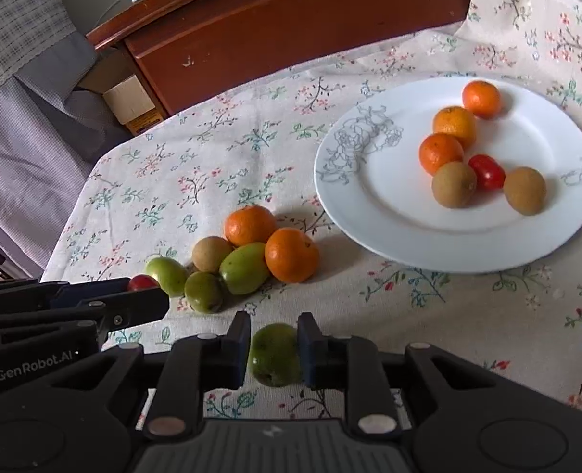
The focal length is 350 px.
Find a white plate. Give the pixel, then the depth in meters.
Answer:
[392,221], 0.210 meters

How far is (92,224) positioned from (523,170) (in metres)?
0.402

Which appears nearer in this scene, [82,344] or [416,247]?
[82,344]

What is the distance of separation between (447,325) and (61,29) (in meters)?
0.751

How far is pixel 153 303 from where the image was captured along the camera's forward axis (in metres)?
0.175

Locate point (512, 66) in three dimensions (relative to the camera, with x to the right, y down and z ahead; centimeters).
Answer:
(22.5, -16.9, 28.1)

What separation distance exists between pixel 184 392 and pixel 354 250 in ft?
0.529

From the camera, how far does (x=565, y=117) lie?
20.1cm

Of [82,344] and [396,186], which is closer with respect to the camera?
[82,344]

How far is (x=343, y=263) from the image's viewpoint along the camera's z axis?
21.2cm

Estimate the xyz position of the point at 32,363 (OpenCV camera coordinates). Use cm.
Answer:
(-8.8, 4.4, 9.4)

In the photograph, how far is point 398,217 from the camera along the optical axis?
0.702 feet

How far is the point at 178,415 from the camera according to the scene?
59 mm

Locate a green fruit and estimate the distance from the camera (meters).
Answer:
[275,354], 0.137 meters

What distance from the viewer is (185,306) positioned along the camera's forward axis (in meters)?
0.234

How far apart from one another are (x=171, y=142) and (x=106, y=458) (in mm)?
408

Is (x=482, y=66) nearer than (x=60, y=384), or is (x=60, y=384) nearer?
(x=60, y=384)

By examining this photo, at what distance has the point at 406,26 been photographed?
0.348 m

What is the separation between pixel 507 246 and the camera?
0.167 m
